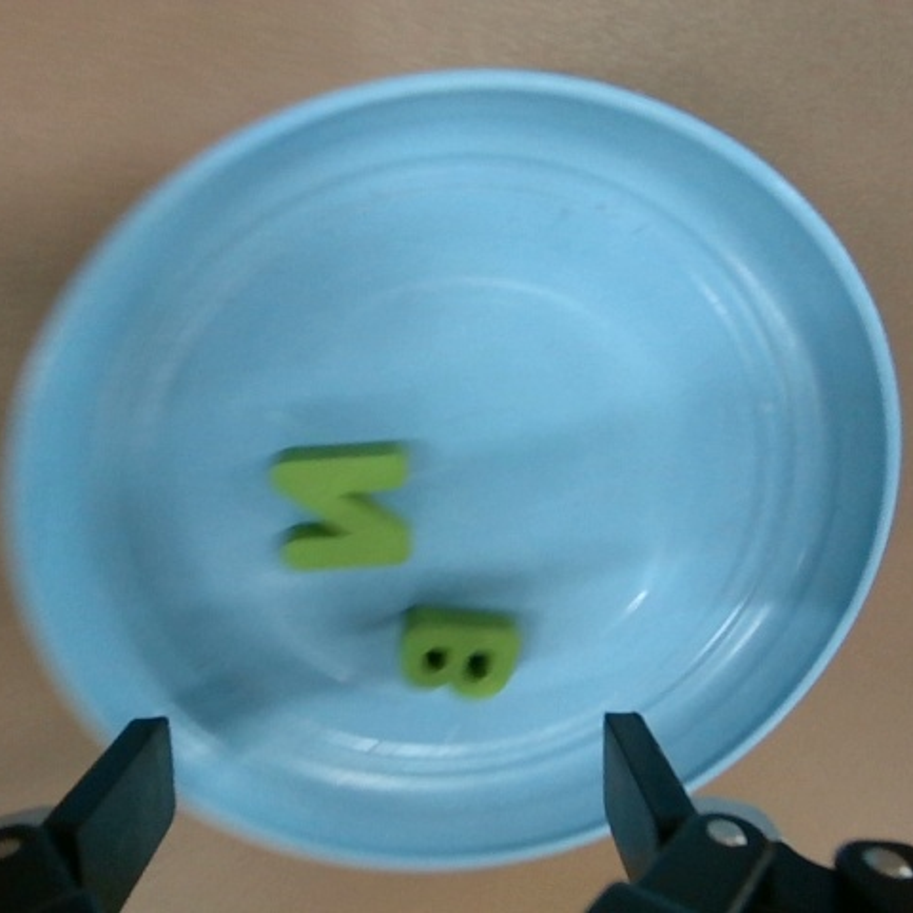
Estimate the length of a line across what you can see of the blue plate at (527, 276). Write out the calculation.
Real span ≈ 19.3 cm
Edges: (53, 670), (852, 264)
Span in the image = √((852 − 53)² + (670 − 264)²) = 896 px
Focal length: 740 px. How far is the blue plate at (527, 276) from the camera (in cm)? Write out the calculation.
Distance = focal length × real span / span in the image = 740 × 19.3 / 896 = 15.9 cm
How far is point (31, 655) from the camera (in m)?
0.194
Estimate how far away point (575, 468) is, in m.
0.183
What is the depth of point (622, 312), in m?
0.169
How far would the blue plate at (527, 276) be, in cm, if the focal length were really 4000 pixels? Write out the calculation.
Distance = focal length × real span / span in the image = 4000 × 19.3 / 896 = 86.2 cm
